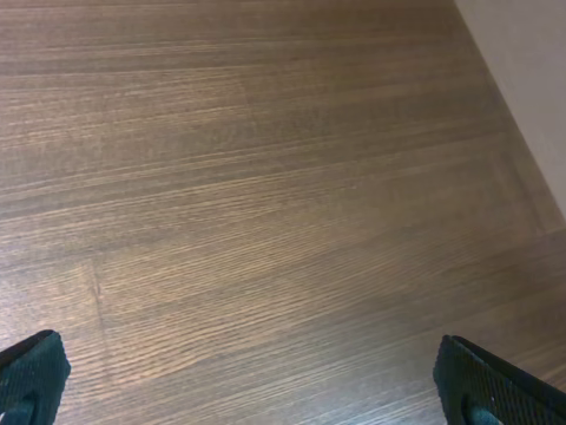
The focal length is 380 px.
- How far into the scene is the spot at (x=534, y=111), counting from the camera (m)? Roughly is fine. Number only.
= 0.46
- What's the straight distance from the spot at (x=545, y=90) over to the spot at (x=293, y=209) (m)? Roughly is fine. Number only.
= 0.32
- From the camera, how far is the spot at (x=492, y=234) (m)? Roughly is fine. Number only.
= 0.41
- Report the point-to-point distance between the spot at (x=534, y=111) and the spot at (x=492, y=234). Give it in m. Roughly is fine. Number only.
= 0.16
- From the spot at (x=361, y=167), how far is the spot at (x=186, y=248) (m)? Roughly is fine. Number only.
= 0.19
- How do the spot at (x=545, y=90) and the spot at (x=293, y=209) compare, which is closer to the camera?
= spot at (x=293, y=209)
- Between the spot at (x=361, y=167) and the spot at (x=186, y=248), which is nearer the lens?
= spot at (x=186, y=248)
